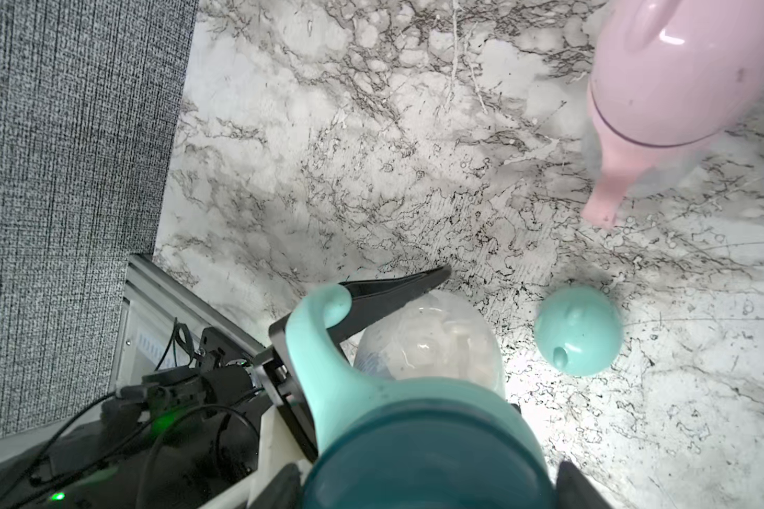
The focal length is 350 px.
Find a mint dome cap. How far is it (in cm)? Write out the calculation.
Pixel: (578, 330)
Edge pixels: (564, 373), (593, 287)
Size in the image = sqrt((593 - 564)^2 + (373 - 287)^2) = 91 px
Real size: about 6.6 cm
Distance from the camera = focal length * real size / size in the image = 350 * 6.6 / 91 = 25.4 cm
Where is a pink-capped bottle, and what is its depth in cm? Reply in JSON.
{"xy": [684, 74], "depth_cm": 12.2}
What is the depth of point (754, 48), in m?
0.112
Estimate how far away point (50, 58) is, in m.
0.434
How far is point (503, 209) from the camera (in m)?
0.324
